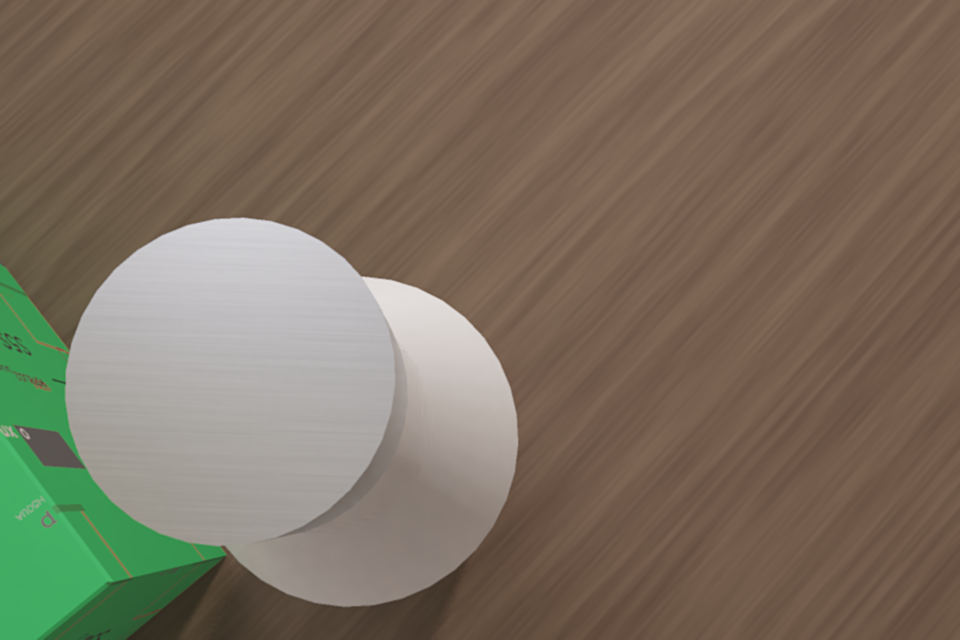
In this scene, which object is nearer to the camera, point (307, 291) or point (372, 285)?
point (307, 291)

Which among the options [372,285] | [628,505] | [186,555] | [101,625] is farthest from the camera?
[628,505]

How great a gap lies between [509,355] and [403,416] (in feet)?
0.724

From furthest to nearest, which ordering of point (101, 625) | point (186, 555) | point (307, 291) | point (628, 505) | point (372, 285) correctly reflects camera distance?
point (628, 505), point (186, 555), point (101, 625), point (372, 285), point (307, 291)

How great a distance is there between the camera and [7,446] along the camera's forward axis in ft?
0.718

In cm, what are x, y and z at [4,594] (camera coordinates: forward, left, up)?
(21.3, 10.2, -5.9)

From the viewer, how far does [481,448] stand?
16.4 cm

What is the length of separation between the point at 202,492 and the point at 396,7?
0.285 m

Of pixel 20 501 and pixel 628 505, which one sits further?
pixel 628 505

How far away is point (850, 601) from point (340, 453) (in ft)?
0.876

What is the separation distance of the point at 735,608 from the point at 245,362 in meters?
0.257

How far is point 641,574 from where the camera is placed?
1.025 ft

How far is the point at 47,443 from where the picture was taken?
0.790 feet

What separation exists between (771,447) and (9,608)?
22.2 cm

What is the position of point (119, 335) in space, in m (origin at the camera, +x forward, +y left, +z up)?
(0.091, 0.033, -0.001)

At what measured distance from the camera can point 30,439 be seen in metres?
0.233

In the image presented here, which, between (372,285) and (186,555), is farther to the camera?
(186,555)

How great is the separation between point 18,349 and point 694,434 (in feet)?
0.668

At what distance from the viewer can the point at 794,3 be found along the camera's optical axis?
346 mm

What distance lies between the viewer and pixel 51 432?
0.249 metres

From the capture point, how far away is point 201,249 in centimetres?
9.3

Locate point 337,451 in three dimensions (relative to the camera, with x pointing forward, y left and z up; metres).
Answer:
(0.089, 0.013, -0.012)

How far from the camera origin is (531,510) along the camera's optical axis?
31.6cm
